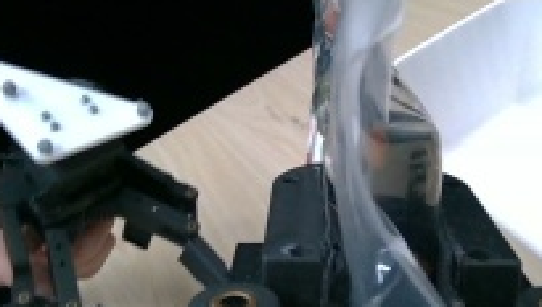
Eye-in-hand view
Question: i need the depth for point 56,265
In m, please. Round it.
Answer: 0.30 m.

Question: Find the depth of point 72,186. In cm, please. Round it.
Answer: 31 cm.

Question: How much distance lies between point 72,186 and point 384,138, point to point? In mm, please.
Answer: 262 mm.

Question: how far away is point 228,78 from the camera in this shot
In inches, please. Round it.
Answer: 48 in.

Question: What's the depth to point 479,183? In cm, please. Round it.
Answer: 39 cm.

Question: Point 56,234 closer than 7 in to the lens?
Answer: Nope.

